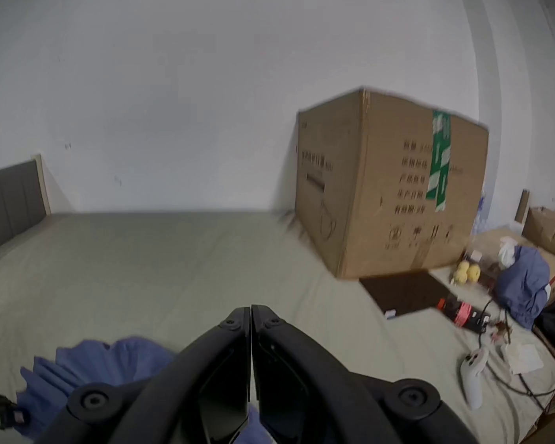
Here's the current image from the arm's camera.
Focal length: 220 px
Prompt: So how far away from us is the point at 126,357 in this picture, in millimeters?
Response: 298 mm

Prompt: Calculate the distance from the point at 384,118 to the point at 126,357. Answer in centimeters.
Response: 72.7 cm

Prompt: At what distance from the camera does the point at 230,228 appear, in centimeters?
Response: 87.7 cm

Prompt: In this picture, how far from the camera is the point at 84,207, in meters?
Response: 0.965 m

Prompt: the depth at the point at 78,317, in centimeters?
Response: 34.3 cm

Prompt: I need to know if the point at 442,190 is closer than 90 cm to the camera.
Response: yes

